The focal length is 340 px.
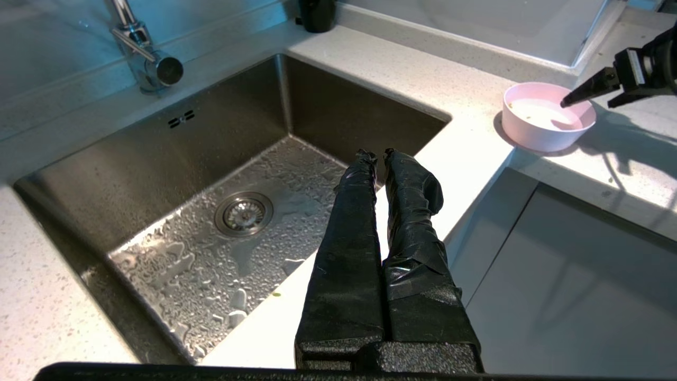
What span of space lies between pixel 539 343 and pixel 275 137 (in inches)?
28.34

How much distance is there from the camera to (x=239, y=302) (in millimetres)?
548

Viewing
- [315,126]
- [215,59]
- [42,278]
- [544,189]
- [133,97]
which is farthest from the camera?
[315,126]

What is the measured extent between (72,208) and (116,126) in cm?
14.0

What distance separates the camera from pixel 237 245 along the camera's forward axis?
2.031 feet

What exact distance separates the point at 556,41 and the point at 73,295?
28.55 inches

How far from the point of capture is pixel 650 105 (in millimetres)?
554

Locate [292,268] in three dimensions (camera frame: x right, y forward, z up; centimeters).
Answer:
(-8.5, 58.6, -12.1)

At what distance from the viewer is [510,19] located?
22.35 inches

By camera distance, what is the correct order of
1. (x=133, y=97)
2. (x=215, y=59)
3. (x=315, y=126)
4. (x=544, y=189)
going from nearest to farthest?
(x=544, y=189), (x=133, y=97), (x=215, y=59), (x=315, y=126)

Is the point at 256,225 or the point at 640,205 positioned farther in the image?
the point at 256,225

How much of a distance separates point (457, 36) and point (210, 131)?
0.486 meters

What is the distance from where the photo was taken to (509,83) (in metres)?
0.597

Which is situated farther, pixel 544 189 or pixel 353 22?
pixel 353 22

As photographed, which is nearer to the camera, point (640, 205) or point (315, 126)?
point (640, 205)

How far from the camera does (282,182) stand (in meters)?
0.722

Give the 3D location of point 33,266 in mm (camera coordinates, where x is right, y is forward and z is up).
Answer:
(-337, 373, -77)

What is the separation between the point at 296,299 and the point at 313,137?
510mm

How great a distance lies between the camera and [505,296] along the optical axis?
27.85 inches

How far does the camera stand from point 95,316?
332 mm

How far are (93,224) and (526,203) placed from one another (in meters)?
0.689

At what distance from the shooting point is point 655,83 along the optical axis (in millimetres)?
373

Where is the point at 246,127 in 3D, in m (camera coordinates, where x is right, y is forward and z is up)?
(-0.198, 0.712, 0.141)
